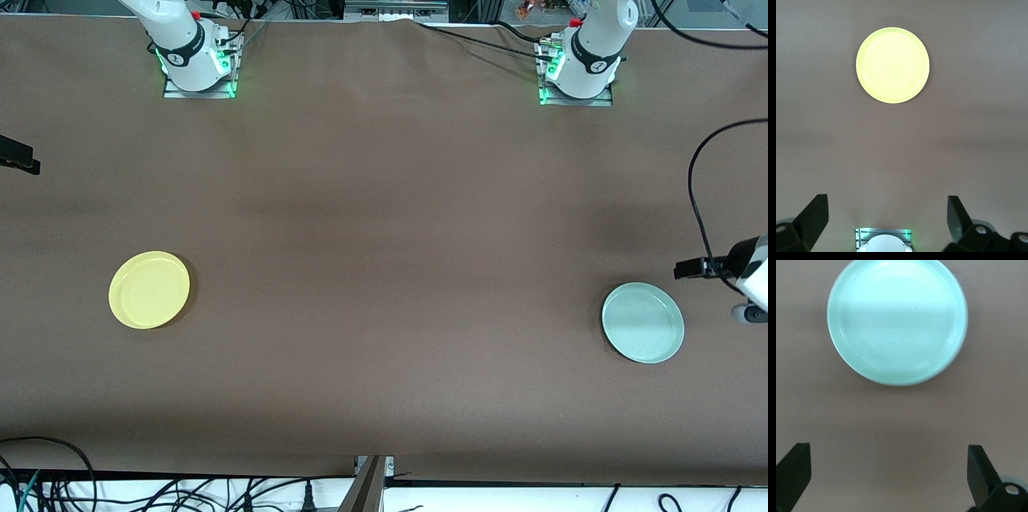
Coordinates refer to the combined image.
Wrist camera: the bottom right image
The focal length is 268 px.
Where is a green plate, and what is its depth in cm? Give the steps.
Location: (897, 315)
Endpoints: (827, 316), (967, 316)
Size in the image = 967 - 827 = 140 px
Physical size ~ 18.8 cm
Depth = focal length * physical size / size in the image = 268 * 18.8 / 140 = 36.0 cm
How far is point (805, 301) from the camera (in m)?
0.368
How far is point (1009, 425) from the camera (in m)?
0.415
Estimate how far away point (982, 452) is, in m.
0.138
